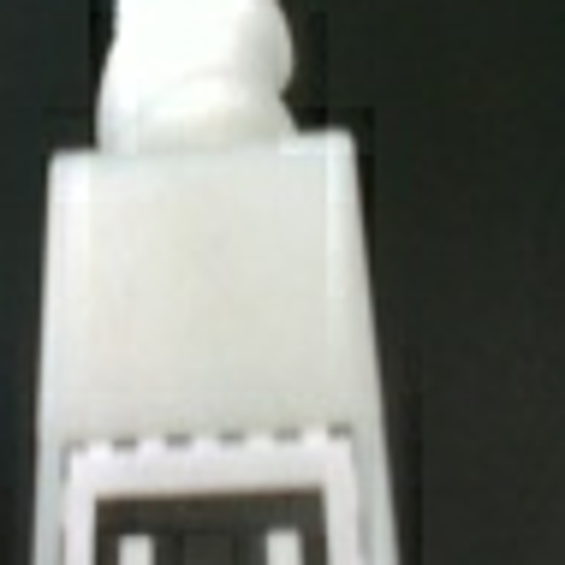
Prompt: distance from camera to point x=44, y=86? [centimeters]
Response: 13.8 centimeters

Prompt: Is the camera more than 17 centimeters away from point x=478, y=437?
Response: No

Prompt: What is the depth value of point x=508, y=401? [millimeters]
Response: 118 millimeters

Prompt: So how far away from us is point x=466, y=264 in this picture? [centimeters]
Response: 12.5 centimeters

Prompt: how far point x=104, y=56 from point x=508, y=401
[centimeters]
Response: 6.4 centimeters

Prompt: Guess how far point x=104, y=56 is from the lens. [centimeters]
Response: 13.9 centimeters

